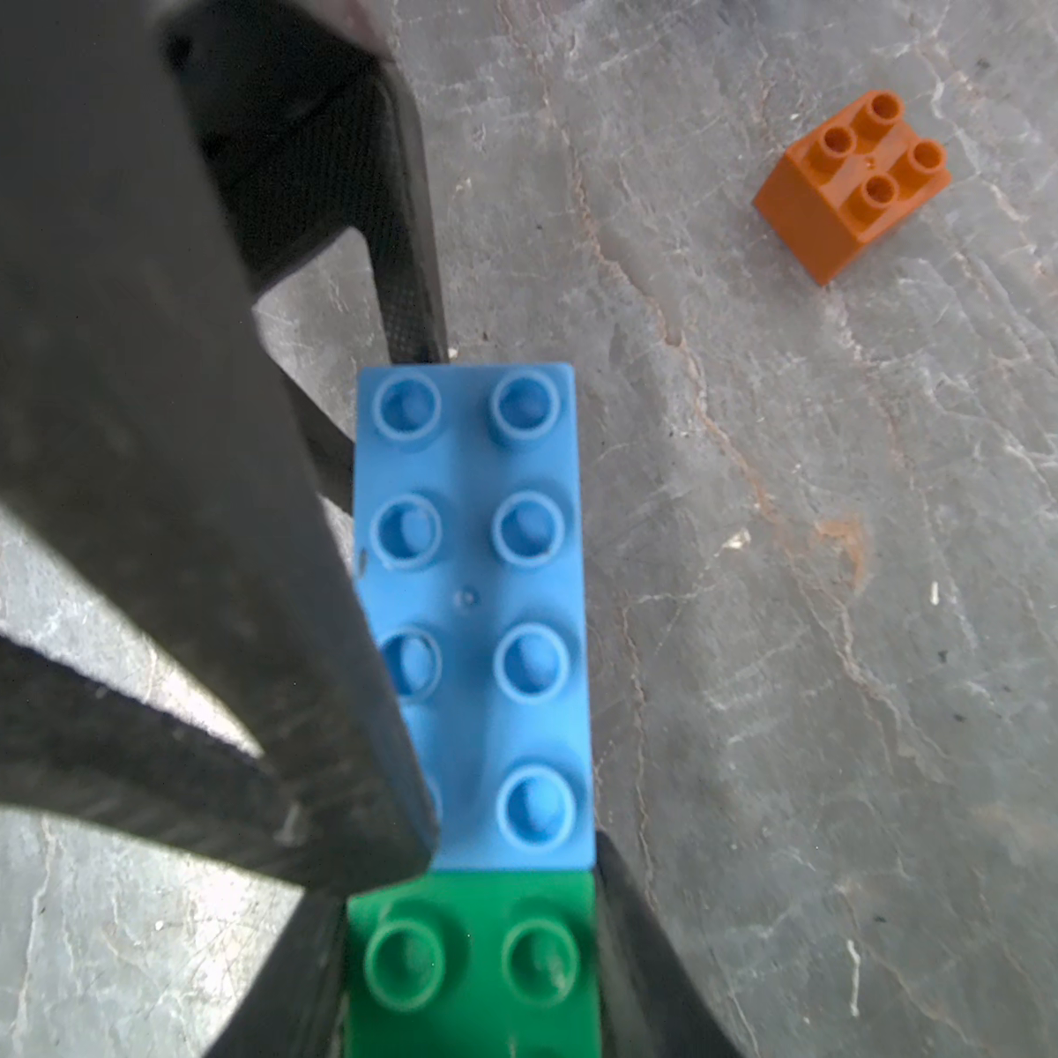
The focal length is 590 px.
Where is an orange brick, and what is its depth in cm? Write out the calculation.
Position in the image: (857, 174)
Endpoints: (812, 132), (890, 228)
Apparent size = √((890 - 812)² + (228 - 132)²) = 124 px
Actual size ≈ 3.1 cm
Distance from the camera = focal length × actual size / apparent size = 590 × 3.1 / 124 = 14.8 cm
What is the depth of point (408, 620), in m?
0.08
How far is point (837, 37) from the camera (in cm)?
18.4
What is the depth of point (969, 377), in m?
0.17
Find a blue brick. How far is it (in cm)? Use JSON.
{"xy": [469, 523], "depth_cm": 8.2}
